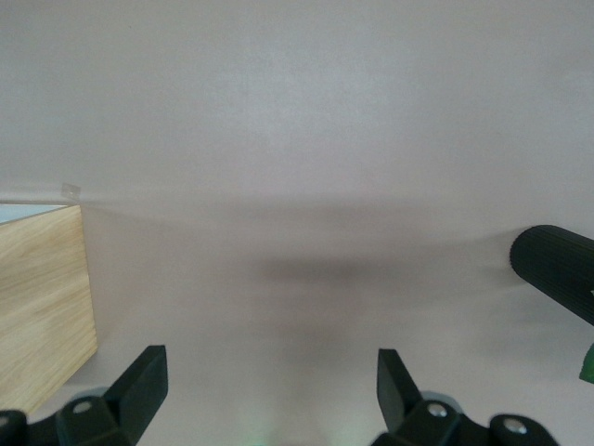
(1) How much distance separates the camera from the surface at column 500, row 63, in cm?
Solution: Around 49.6 cm.
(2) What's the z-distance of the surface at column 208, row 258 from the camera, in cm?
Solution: Around 57.2 cm.
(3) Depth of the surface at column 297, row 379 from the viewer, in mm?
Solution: Around 618 mm.
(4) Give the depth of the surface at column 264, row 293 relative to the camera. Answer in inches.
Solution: Around 22.9 in.
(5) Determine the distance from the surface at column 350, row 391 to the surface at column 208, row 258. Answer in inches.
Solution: Around 13.2 in.
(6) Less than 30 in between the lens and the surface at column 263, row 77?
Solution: Yes.
